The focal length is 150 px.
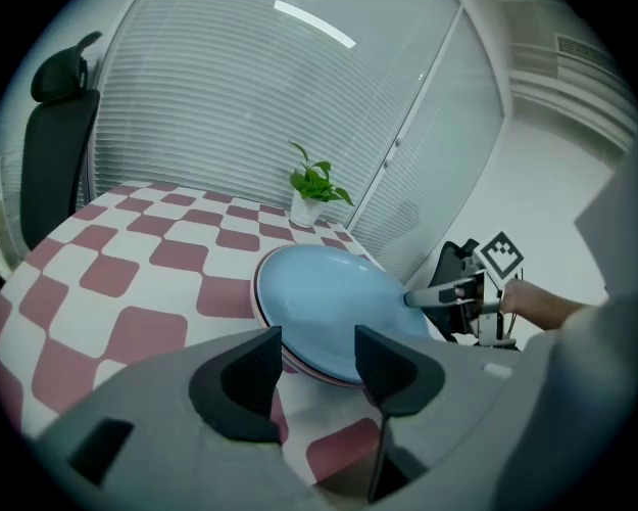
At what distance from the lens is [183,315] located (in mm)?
133

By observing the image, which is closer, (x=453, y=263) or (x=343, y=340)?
(x=343, y=340)

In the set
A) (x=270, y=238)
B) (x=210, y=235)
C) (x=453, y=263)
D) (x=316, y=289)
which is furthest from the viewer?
(x=453, y=263)

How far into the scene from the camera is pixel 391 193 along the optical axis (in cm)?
69.7

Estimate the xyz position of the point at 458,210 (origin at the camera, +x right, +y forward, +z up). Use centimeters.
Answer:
(127.5, 108.2, 41.0)

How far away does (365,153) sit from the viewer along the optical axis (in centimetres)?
54.2

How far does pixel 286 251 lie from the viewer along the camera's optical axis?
225mm

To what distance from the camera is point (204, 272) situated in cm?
19.2

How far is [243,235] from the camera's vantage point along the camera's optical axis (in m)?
0.305

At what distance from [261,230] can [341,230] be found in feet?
1.130

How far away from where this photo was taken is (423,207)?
0.863 meters

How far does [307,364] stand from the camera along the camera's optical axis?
12.3cm

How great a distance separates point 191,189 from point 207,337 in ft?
1.538

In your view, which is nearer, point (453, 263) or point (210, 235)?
point (210, 235)

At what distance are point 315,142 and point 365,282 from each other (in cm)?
49.9

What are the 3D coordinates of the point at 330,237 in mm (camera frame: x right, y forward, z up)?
(36, 494, 58)

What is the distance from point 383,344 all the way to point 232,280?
210 millimetres

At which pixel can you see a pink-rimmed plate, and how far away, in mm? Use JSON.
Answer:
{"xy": [300, 364], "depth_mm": 123}
